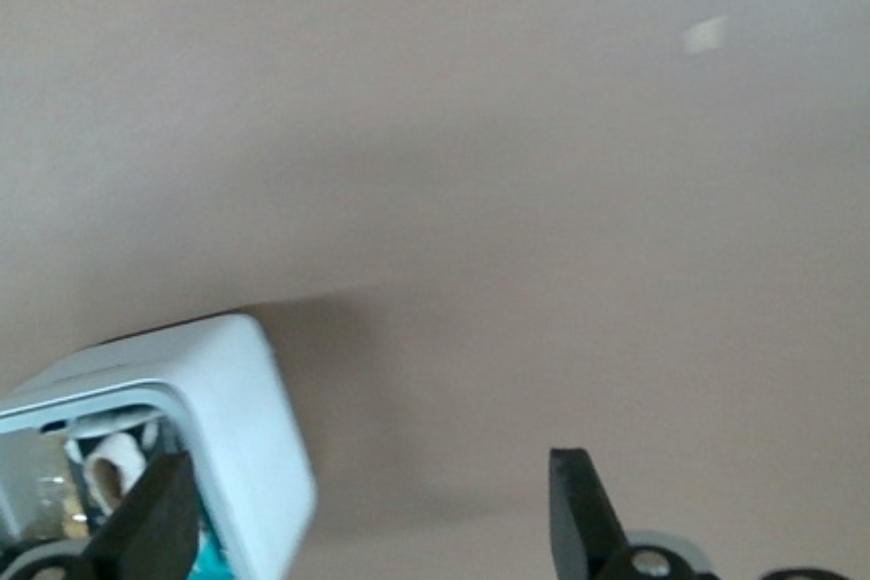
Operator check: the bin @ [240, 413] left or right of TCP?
Left, that's it.
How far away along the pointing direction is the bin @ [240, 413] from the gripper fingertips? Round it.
The bin @ [240, 413] is 25 cm ahead.
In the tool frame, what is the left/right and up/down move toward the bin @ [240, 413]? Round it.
Go 9 cm to the left and 9 cm down.
